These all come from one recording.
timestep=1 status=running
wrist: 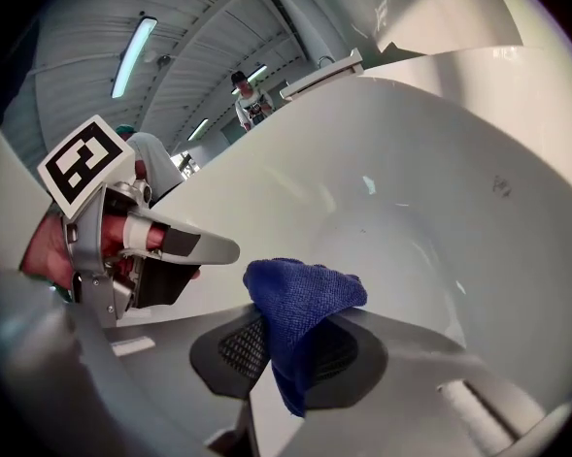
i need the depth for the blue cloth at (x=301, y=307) 0.077 metres
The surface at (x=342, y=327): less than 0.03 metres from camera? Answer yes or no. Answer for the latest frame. no
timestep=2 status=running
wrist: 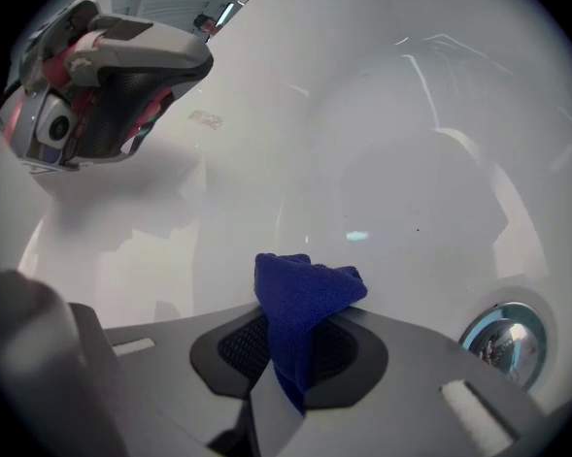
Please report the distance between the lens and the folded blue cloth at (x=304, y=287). 0.081 metres
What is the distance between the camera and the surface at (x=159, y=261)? 0.129 metres
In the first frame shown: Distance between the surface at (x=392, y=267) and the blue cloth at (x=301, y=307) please 0.377 metres
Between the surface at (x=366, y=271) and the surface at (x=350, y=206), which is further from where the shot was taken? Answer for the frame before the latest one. the surface at (x=350, y=206)
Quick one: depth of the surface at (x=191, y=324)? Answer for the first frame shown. 0.061 metres
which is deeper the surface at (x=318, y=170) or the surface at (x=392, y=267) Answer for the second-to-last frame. the surface at (x=318, y=170)
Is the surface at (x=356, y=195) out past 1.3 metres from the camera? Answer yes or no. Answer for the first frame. no
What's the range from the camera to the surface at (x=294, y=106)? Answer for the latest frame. 0.386 metres
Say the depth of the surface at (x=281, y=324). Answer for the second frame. 0.078 metres
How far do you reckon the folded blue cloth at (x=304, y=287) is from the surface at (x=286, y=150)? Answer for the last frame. 0.297 metres
